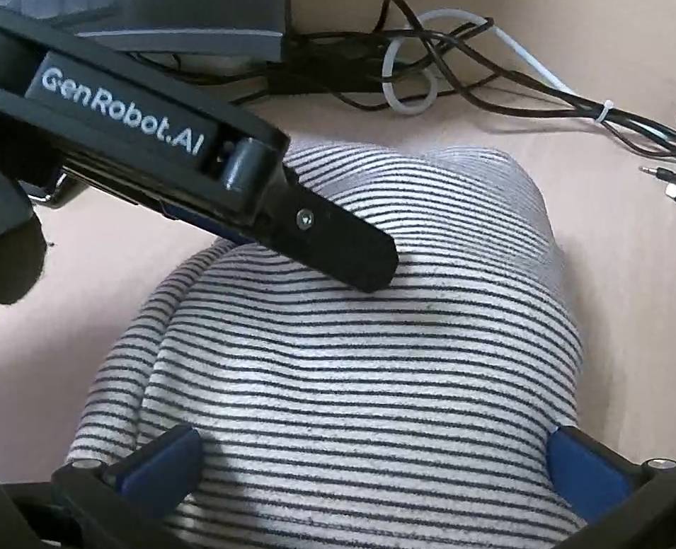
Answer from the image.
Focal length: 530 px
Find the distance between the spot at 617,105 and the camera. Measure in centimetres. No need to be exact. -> The spot at 617,105 sits about 39 centimetres away.
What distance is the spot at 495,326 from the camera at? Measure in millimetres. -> Its depth is about 138 millimetres.
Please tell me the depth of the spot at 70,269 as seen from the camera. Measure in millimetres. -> Looks like 301 millimetres.
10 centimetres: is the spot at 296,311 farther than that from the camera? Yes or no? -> Yes.
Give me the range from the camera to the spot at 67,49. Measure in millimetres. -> Depth: 81 millimetres.
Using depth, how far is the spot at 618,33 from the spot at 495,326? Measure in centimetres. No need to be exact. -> Roughly 35 centimetres in a straight line.
